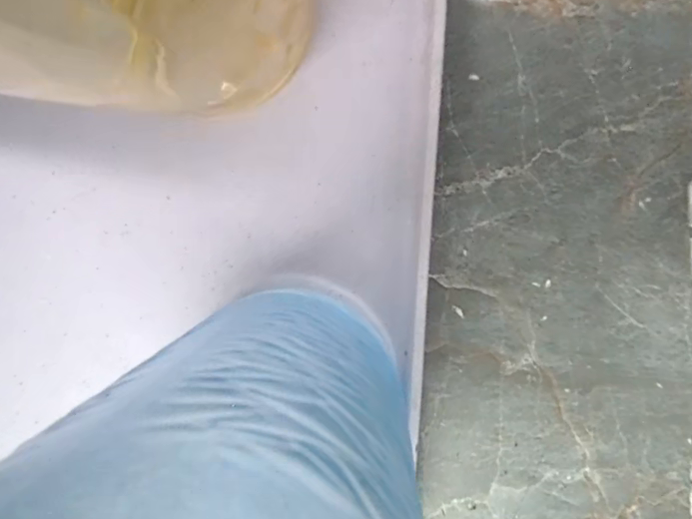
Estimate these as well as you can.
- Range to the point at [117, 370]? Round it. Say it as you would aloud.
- Twenty-two centimetres.
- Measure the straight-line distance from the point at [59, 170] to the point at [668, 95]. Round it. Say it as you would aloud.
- Eighteen centimetres.
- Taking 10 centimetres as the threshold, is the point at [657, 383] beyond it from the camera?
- Yes.
